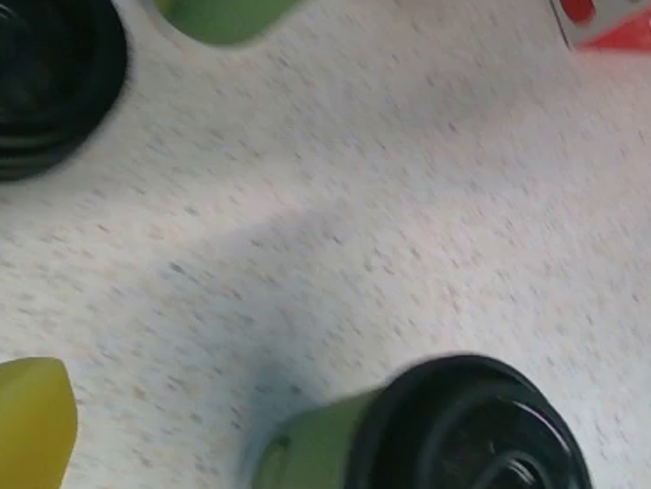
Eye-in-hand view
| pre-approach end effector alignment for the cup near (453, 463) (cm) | right: 2.4; down: 9.2 |
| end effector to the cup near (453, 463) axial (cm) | 6.2 |
